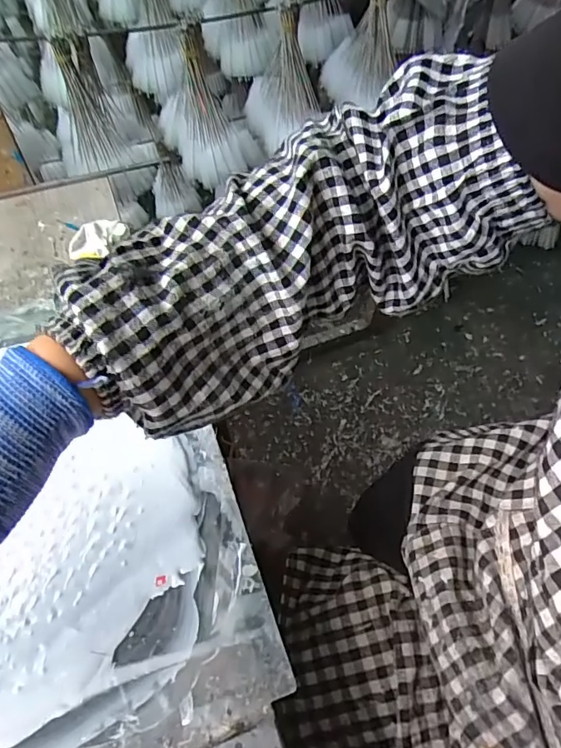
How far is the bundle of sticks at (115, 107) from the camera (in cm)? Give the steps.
Edges: (84, 35), (101, 171)
Real size ≈ 18.3 cm
Size in the image = √((101 - 84)² + (171 - 35)²) = 137 px
Focal length ≈ 500 px
Depth = focal length × real size / size in the image = 500 × 18.3 / 137 = 66.8 cm
